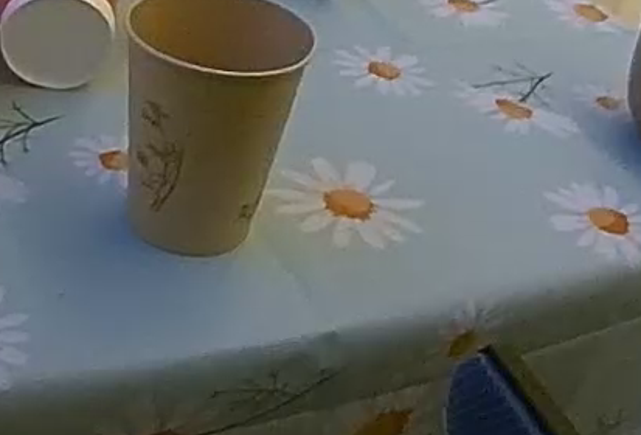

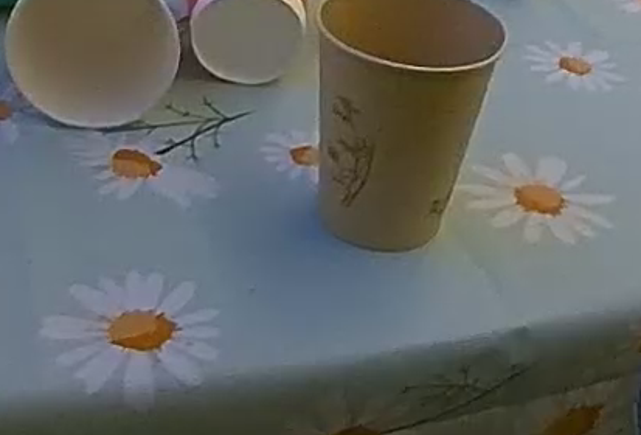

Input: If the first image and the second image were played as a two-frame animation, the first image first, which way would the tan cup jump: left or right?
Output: Right
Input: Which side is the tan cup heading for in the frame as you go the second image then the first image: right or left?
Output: Left
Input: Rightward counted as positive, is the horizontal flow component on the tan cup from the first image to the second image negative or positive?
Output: Positive
